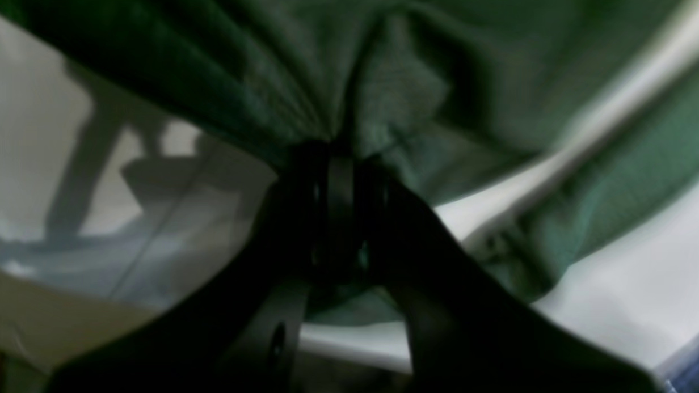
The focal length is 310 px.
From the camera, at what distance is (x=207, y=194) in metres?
0.107

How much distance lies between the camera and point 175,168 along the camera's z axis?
9.9 cm

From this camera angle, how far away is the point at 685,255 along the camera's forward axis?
0.263 meters

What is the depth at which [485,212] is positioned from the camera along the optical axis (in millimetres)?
153
